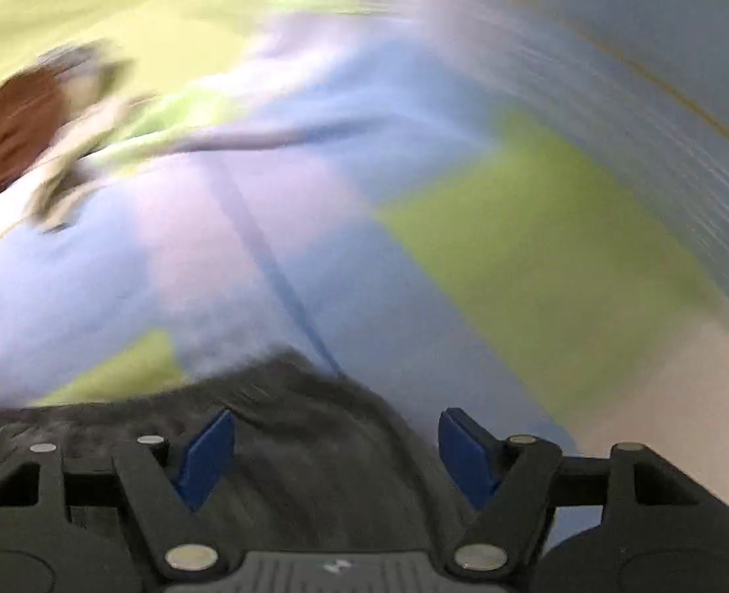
the camera and the grey shorts @ <296, 434> less than 3.7 inches apart?
=> no
Which of the two, the spot at pixel <561, 322> or the spot at pixel <168, 245>, is further from the camera?
=> the spot at pixel <168, 245>
Along the optical axis, what's the offset from the spot at pixel <636, 342> to the spot at pixel <18, 248> (inches)?
=> 3.0 inches
distance from camera to the spot at pixel <626, 311> (inches)?
=> 10.1 inches
